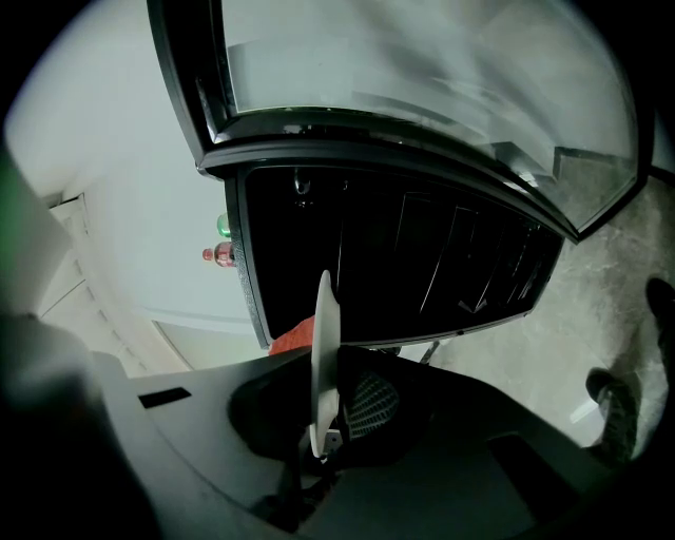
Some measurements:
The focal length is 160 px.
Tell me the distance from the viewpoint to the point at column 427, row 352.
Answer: In this image, the depth of the point at column 427, row 352 is roughly 103.9 centimeters.
